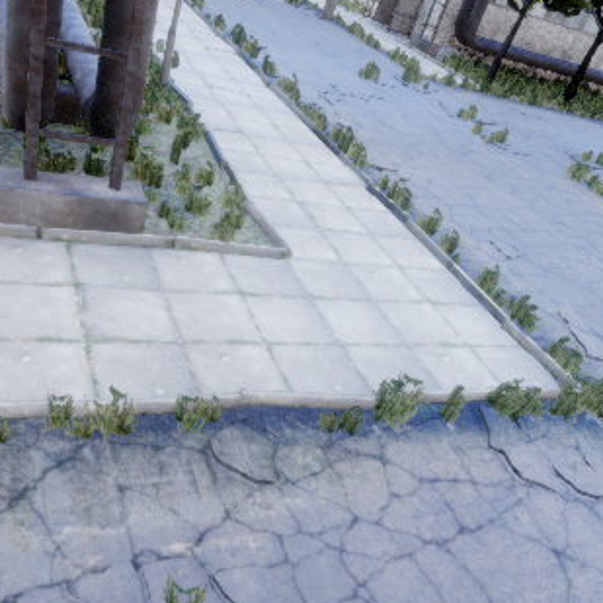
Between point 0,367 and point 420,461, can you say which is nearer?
point 0,367

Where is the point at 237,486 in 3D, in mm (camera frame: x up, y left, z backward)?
(-1599, 562, -5214)

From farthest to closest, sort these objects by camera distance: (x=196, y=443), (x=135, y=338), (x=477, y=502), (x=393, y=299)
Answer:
(x=393, y=299)
(x=135, y=338)
(x=477, y=502)
(x=196, y=443)

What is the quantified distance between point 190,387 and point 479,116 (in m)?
19.4

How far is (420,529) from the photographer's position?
5451 millimetres

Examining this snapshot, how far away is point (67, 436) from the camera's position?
5.10 meters

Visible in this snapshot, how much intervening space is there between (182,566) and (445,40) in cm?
3425

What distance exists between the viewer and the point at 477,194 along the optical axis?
14625 millimetres

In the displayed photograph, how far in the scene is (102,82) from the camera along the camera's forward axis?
7556 millimetres

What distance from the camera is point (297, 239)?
975 centimetres

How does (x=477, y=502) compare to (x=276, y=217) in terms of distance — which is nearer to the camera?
(x=477, y=502)

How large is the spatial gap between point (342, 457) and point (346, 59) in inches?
831

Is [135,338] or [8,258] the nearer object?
[135,338]

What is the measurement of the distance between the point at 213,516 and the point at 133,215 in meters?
4.35

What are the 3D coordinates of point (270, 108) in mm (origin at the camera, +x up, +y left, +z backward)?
(4613, 807, -15512)

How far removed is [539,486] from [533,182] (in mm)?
12238

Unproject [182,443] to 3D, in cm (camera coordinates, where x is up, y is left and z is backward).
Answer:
(-128, 107, -543)

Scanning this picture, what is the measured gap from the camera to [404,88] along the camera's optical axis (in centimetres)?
2277

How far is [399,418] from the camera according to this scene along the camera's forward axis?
6684 millimetres

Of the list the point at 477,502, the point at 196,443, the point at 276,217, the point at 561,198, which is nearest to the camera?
the point at 196,443

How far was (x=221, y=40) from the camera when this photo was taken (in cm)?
2053

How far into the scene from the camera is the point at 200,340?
22.3 feet

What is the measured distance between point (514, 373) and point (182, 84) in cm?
1058
